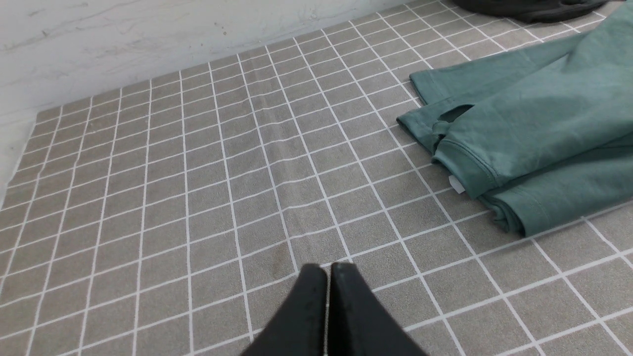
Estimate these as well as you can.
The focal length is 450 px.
The depth at point 80,323 is 39.3 centimeters.
Depth-wise, of point 395,21 and point 202,332, the nearer is point 202,332.
Straight-line distance, point 527,103 to point 395,21: 34.4 centimeters.
Looking through the camera, point 305,143 is about 51.7 centimeters away.
